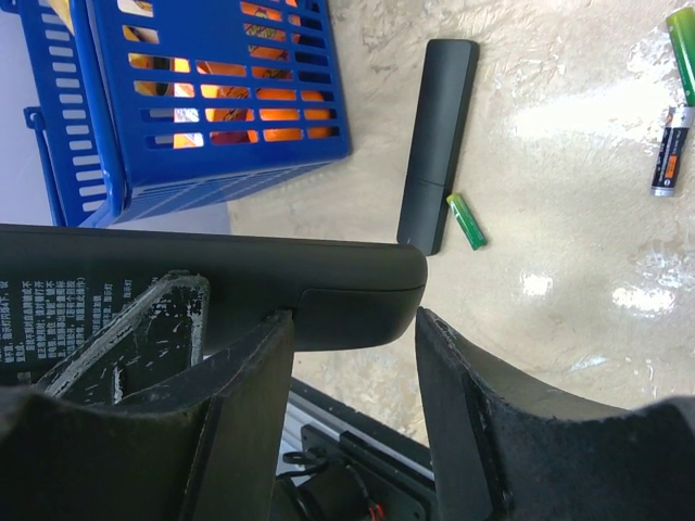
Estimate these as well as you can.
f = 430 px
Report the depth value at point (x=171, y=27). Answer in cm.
about 26.8 cm
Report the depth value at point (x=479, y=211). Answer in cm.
about 29.8 cm
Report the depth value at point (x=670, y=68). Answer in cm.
about 20.4 cm
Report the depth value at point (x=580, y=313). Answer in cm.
about 25.8 cm
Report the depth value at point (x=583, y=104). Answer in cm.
about 23.6 cm
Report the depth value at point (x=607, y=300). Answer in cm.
about 24.5 cm
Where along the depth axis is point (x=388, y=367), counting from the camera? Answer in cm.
about 40.2 cm
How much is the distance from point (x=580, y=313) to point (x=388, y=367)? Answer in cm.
about 19.1 cm
